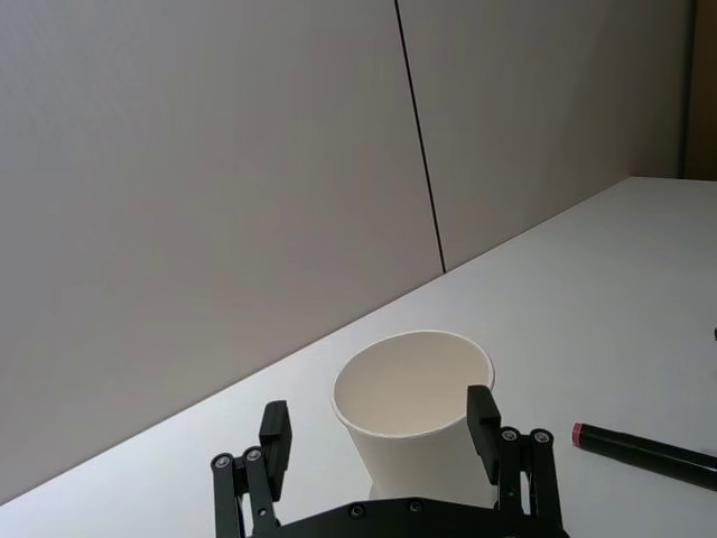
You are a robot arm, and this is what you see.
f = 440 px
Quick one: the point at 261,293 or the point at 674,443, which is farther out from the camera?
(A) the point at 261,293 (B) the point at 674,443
(A) the point at 261,293
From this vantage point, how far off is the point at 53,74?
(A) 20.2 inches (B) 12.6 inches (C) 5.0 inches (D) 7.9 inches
(B) 12.6 inches
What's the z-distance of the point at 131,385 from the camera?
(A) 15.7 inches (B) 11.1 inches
(A) 15.7 inches
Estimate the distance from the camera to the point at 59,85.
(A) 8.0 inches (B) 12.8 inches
(B) 12.8 inches
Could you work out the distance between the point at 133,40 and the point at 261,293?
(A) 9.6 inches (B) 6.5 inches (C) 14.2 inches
(A) 9.6 inches
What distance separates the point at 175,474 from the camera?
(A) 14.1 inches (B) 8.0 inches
(A) 14.1 inches
